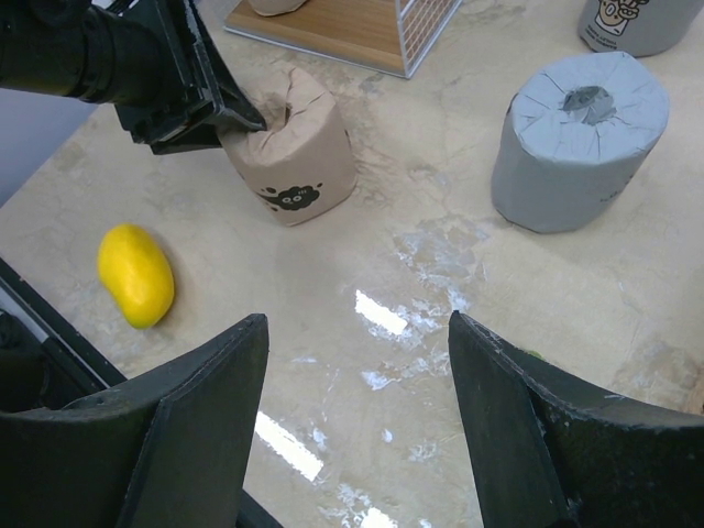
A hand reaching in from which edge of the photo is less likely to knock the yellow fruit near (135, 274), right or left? Right.
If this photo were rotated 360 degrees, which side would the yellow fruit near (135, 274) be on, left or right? Left.
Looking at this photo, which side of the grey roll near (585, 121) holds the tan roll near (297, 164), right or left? Left.
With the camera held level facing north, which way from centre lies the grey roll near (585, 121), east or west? East.
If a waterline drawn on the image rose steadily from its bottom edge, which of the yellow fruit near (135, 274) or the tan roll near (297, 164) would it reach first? The yellow fruit.
